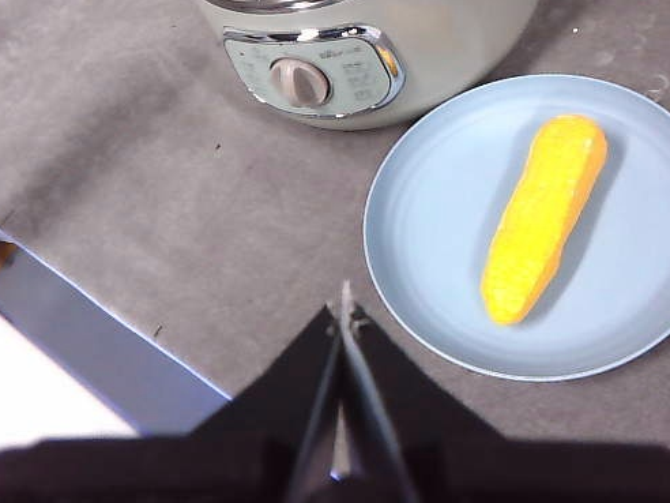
Operator: Sharing only one half of the picture, right or left, which half would mostly show the corn?
Robot: right
Operator: For someone behind the camera facing the same way, is the corn on their left-hand side?
Robot: no
